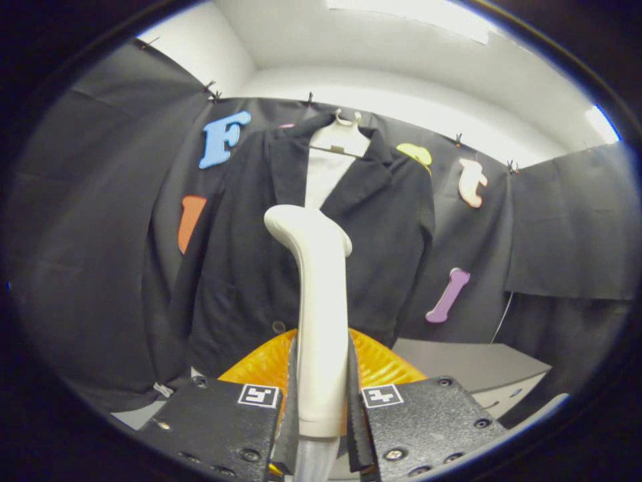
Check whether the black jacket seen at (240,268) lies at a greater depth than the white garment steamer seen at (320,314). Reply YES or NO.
YES.
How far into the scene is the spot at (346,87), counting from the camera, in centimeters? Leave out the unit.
97.5
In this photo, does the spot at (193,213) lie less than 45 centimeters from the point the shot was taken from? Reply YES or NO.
NO.
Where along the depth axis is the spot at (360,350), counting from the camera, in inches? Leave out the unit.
4.1
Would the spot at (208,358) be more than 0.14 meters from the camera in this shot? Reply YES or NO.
YES.
